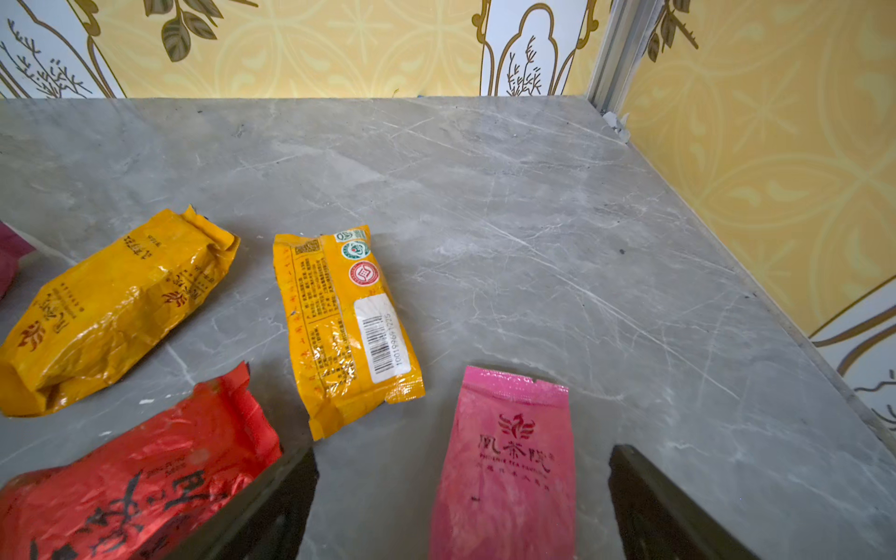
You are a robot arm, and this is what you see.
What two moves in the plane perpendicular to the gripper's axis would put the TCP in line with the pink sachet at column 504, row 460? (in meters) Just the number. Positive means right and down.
(0.019, 0.032)
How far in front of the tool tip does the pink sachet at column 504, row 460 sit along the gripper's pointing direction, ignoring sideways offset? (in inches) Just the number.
0.9
